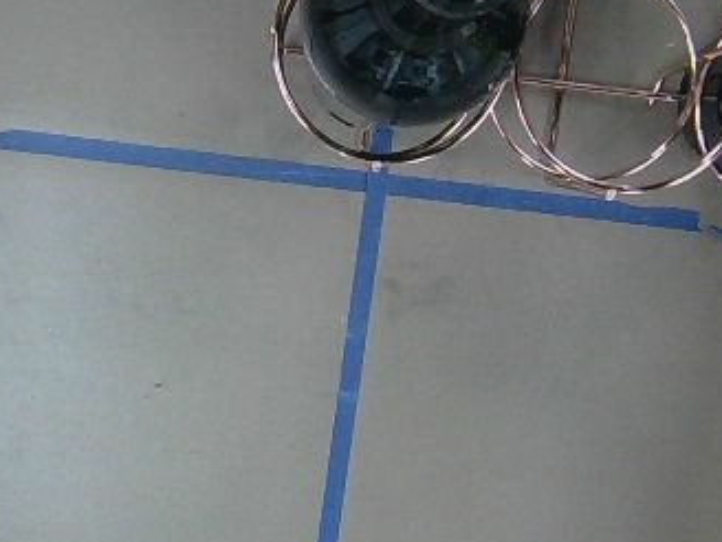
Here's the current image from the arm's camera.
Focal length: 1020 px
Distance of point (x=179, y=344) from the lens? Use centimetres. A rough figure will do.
49 centimetres
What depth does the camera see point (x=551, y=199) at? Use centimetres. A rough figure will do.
49 centimetres
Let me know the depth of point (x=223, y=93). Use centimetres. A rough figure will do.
47 centimetres
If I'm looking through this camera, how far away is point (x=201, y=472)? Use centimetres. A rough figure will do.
50 centimetres
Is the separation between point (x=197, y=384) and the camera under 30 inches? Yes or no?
yes
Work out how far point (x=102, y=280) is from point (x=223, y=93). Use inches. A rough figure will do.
4 inches
